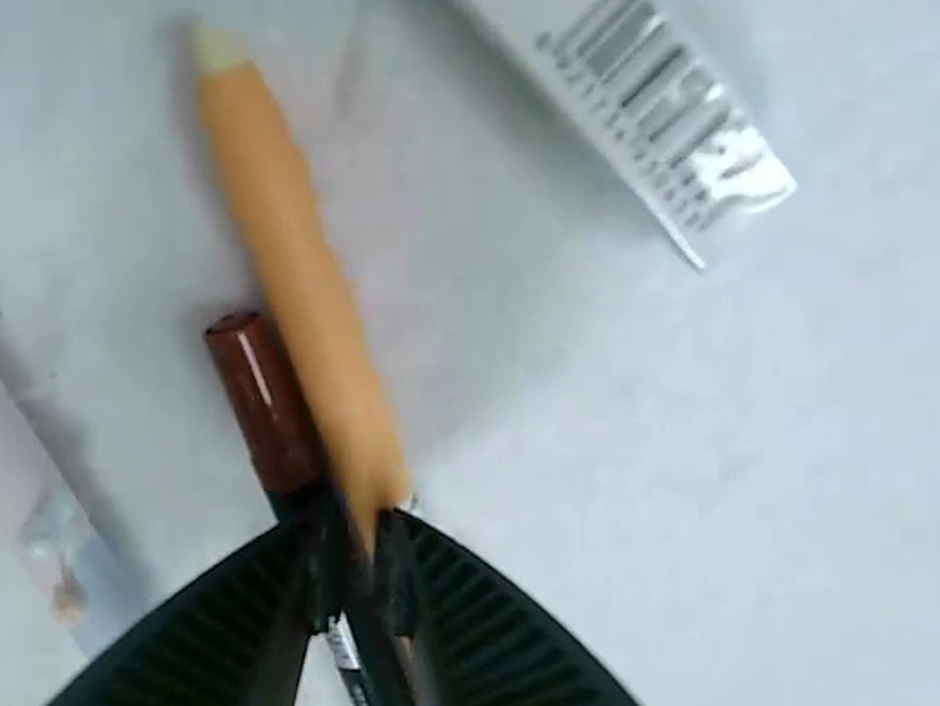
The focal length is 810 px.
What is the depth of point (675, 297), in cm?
13.2
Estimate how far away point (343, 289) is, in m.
0.13
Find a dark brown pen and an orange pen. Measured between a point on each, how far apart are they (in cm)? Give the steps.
Dark brown pen: at (264, 399), depth ~ 12.7 cm
Orange pen: at (296, 255), depth ~ 12.0 cm
Offset across the image ~ 2.2 cm
Depth offset = 12.7 - 12.0 = 0.7 cm
Straight-line distance = sqrt(offset across the image**2 + depth offset**2) = sqrt(2.2**2 + 0.7**2) = 2.3 cm
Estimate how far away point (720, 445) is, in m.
0.15
